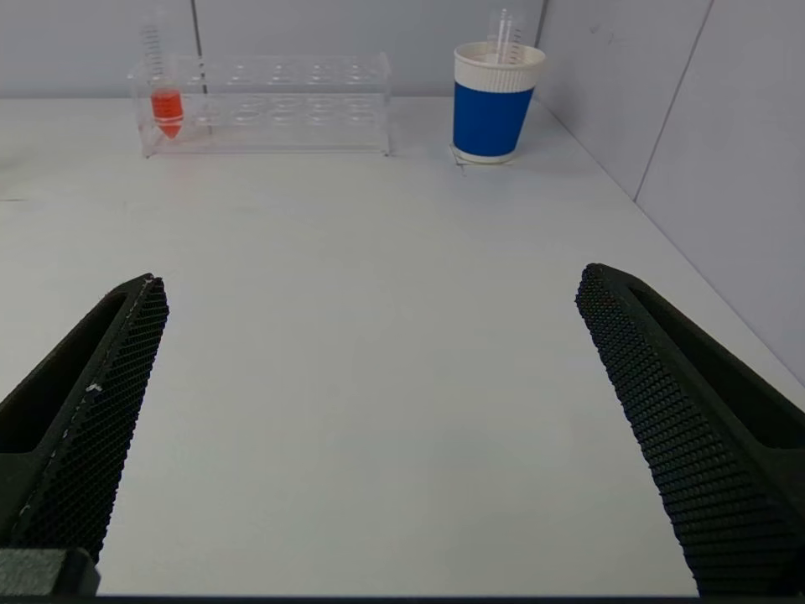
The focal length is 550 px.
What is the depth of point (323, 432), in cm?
26.8
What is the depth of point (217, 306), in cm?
34.5
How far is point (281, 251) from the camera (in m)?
0.393
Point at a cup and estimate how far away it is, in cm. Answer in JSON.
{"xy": [495, 85], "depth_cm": 45.3}
